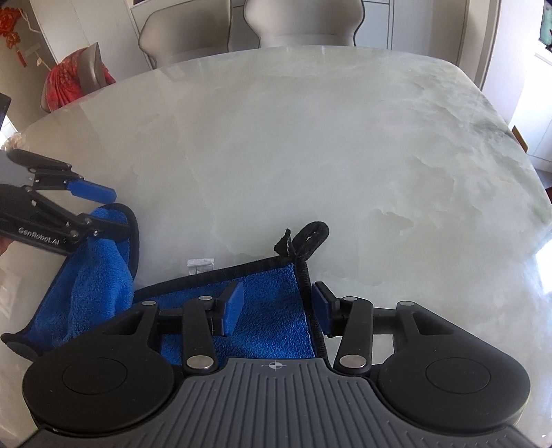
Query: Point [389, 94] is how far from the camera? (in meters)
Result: 0.297
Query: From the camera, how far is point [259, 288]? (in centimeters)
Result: 17.4
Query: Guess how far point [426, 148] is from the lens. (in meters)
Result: 0.234
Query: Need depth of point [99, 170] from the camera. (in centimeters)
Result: 29.7
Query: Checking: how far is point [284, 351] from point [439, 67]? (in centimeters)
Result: 53.2
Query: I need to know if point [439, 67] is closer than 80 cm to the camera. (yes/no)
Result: Yes.
